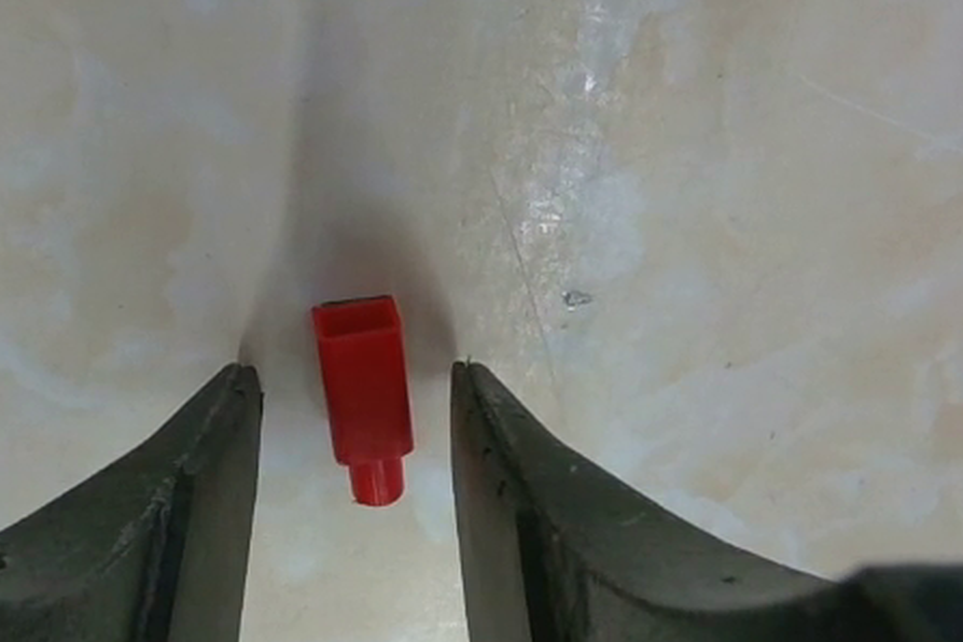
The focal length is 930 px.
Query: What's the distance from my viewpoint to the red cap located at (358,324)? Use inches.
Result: roughly 5.7 inches
